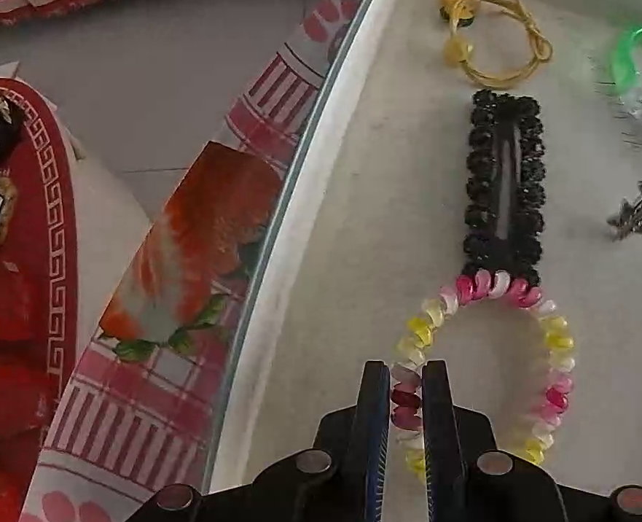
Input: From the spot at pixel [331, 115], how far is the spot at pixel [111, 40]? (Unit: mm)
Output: 1077 millimeters
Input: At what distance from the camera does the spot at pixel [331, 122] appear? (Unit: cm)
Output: 15 centimeters
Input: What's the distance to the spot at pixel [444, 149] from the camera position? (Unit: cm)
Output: 16 centimeters
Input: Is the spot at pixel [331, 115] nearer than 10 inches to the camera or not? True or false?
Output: True
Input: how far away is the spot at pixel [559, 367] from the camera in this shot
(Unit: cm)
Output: 13 centimeters
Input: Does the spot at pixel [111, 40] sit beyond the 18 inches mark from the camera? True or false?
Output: True
